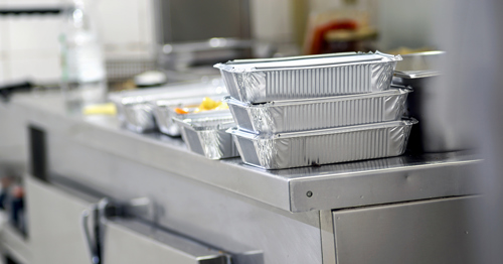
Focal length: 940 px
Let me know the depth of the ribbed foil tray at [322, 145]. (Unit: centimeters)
109.3 cm
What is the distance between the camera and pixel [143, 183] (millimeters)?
1510 mm
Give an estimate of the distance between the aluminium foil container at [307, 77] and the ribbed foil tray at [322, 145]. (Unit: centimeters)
8.2 cm
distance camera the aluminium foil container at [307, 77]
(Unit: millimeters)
1079 mm
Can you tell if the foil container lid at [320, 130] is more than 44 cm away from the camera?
Yes
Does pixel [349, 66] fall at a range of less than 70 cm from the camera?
No
